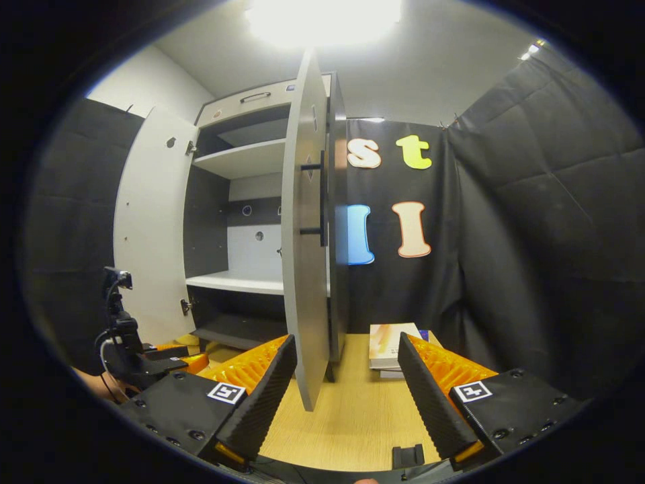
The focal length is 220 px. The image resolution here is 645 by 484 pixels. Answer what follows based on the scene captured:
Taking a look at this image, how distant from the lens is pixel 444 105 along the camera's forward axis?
1096mm

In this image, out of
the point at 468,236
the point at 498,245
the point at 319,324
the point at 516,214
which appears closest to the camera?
the point at 319,324

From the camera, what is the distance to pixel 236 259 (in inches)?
35.71

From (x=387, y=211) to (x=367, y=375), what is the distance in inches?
32.30

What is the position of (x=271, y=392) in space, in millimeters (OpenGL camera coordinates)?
(-30, -88, -84)

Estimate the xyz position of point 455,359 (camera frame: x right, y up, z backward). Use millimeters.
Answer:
(74, -77, -87)

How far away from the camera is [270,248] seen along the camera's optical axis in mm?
871

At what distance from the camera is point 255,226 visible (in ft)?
2.896

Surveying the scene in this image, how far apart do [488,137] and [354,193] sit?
0.777 meters

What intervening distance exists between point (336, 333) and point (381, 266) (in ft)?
1.834

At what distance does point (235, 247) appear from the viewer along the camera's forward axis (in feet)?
2.973

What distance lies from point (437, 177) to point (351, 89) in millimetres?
1092

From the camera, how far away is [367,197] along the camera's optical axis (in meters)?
1.017

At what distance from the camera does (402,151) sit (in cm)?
104.9

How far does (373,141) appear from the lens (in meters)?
1.066

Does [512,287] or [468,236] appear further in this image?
[468,236]

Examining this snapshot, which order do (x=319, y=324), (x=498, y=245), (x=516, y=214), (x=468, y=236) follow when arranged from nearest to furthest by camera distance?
1. (x=319, y=324)
2. (x=516, y=214)
3. (x=498, y=245)
4. (x=468, y=236)

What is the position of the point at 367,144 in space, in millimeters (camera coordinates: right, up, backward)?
(235, 621, -1058)

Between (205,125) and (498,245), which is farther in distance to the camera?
(498,245)

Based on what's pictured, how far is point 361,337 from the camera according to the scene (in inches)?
32.60

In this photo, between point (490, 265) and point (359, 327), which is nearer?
point (490, 265)

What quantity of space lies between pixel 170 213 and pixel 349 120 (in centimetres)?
110.2

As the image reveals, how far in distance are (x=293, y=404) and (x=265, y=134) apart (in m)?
1.076
